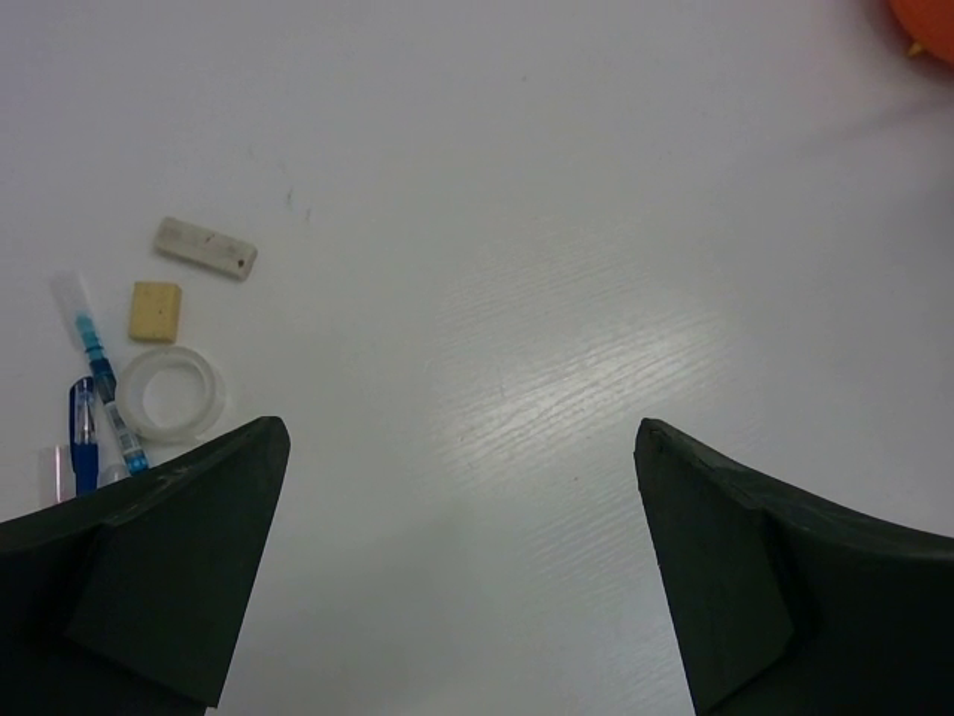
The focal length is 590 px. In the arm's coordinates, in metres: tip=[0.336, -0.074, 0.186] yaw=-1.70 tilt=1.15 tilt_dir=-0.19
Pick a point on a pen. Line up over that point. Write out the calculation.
Pen: at (84, 451)
Spot straight below the gripper: (428, 481)
Gap right in the image: about -0.181 m
Gap up in the image: about 0.013 m
Image right, in the arm's axes = (cos(yaw), sin(yaw)) = (cos(-1.70), sin(-1.70)) = (-0.129, -0.992)
Image up, in the arm's axes = (-sin(yaw), cos(yaw)) = (0.992, -0.129)
Move = gap right * image right + gap up * image up = -0.181 * (-0.129, -0.992) + 0.013 * (0.992, -0.129) = (0.036, 0.178) m
Target = tip + move = (0.336, -0.074) + (0.036, 0.178) = (0.372, 0.104) m
Length of the move = sqrt(0.036^2 + 0.178^2) = 0.182 m
Lined up before moving (within 0.02 m)? 0.182 >= 0.02, so no
